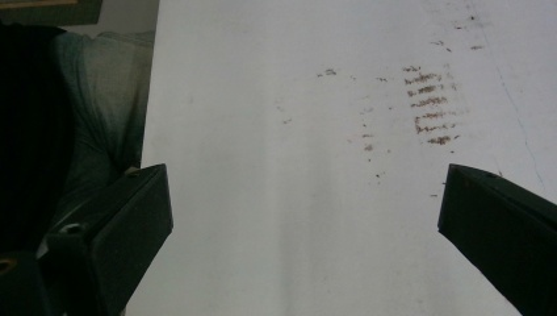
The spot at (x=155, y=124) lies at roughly 9.6 in from the camera.
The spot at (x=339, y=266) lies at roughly 7.7 in from the camera.
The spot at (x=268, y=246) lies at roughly 8.1 in from the camera.
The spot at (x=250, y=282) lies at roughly 7.8 in from the camera.
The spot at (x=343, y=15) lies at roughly 10.4 in from the camera.
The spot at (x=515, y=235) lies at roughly 2.7 in from the camera.
